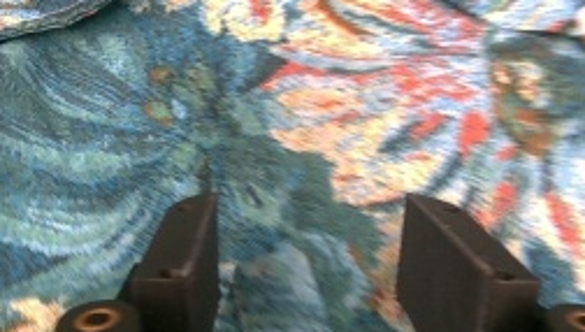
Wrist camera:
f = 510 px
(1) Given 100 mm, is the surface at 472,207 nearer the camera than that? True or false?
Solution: False
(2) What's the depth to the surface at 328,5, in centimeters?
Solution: The depth is 14.4 cm.
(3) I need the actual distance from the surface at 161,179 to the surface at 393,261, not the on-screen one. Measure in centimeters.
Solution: That's roughly 6.2 cm.
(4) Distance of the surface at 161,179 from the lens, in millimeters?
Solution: Close to 129 mm.
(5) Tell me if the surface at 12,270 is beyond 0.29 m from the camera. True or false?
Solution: False
